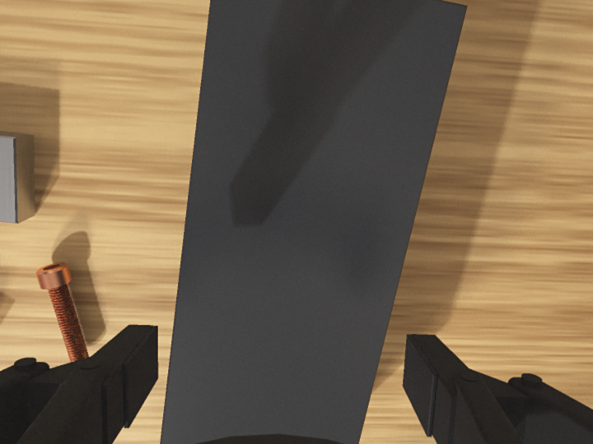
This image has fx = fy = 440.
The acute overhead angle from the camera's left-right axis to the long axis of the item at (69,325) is 82 deg.
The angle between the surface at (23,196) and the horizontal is 90 deg.
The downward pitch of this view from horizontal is 74 deg.
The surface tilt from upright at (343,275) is 90 deg.
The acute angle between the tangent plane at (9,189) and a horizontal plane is 0 deg.
